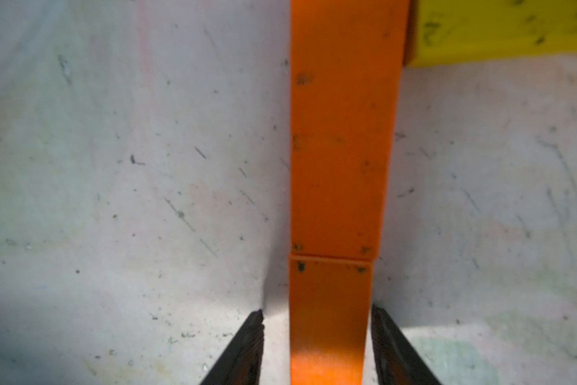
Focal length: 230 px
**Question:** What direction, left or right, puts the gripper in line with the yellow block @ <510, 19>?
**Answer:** right

